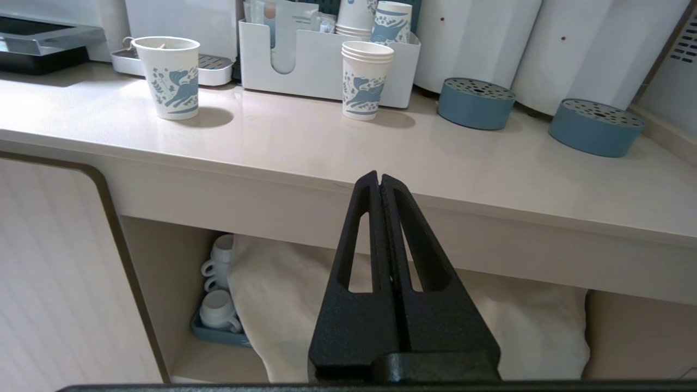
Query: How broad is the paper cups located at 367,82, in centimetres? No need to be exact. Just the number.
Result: 6
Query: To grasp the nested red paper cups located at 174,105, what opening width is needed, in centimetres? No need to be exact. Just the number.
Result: No nested red paper cups visible.
